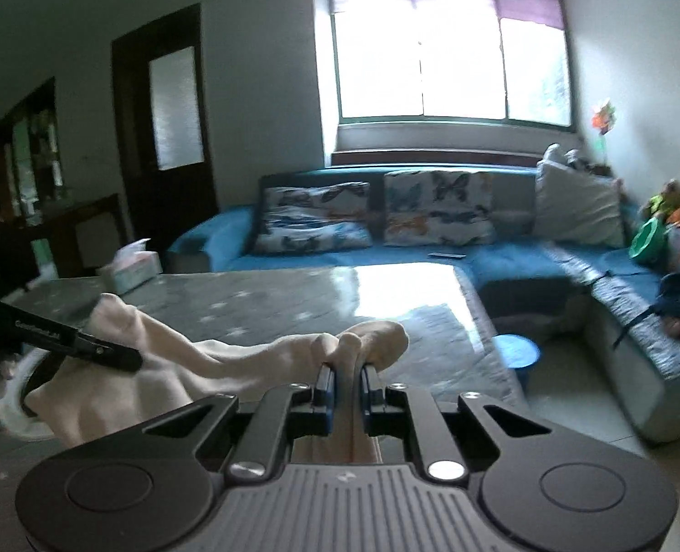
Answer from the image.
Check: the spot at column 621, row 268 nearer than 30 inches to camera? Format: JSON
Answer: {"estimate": false}
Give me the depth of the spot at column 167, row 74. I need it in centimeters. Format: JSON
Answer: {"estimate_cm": 213.4}
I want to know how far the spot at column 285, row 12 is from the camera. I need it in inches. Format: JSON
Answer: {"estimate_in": 65.0}
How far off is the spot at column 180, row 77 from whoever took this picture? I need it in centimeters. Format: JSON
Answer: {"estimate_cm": 215.2}
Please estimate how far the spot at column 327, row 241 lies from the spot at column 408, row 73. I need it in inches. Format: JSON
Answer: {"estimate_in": 67.4}
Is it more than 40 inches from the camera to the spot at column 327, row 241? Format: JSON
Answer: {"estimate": true}
